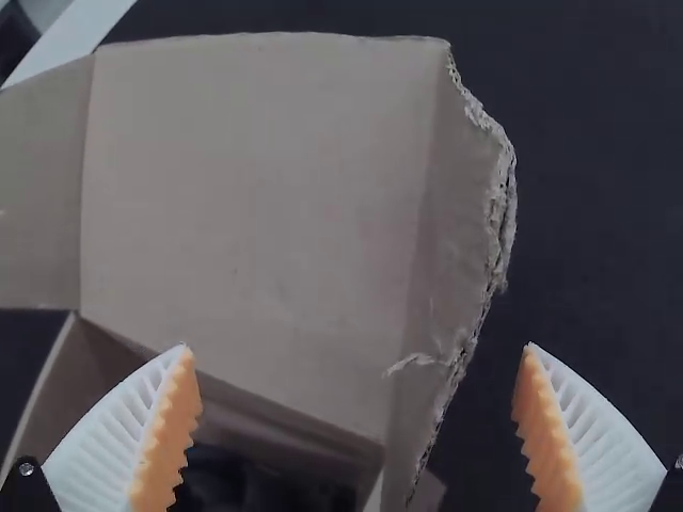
Is point <512, 339> out past 0.4 m from the camera? (Y/N)
N

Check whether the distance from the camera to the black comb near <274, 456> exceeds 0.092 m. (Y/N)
Can't see any black comb

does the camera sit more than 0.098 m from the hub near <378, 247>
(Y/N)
Not in the image

Find the lid and give the pixel.
<279, 214>

